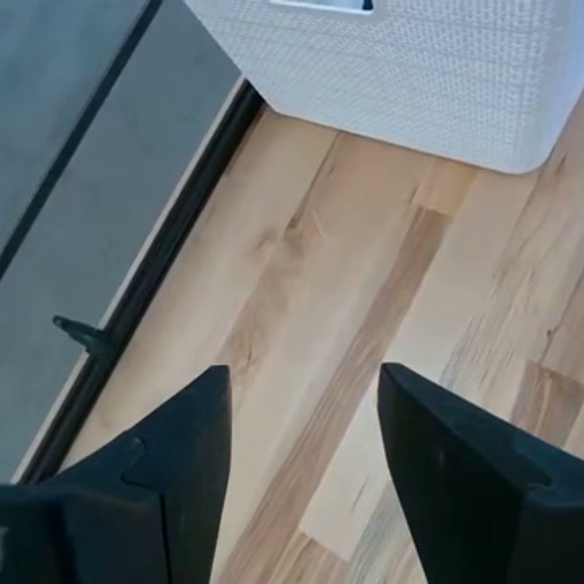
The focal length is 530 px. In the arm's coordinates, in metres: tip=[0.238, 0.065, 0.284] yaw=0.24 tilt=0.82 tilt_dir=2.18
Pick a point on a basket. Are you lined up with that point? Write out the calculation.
Basket: pixel (437, 65)
Spot straight below the gripper: (431, 478)
Gap right in the picture ≈ 0.044 m
Gap up in the picture ≈ 0.229 m
Picture right, in the arm's axes = (cos(yaw), sin(yaw)) = (cos(0.24), sin(0.24)) = (0.971, 0.238)
Picture up, in the arm's axes = (-sin(yaw), cos(yaw)) = (-0.238, 0.971)
Move = gap right × picture right + gap up × picture up = 0.044 × (0.971, 0.238) + 0.229 × (-0.238, 0.971) = (-0.012, 0.233) m
Target = tip + move = (0.238, 0.065) + (-0.012, 0.233) = (0.226, 0.298) m
Length of the move = √((-0.012)² + 0.233²) = 0.233 m
Lined up (within 0.02 m)? 0.233 ≥ 0.02, so no
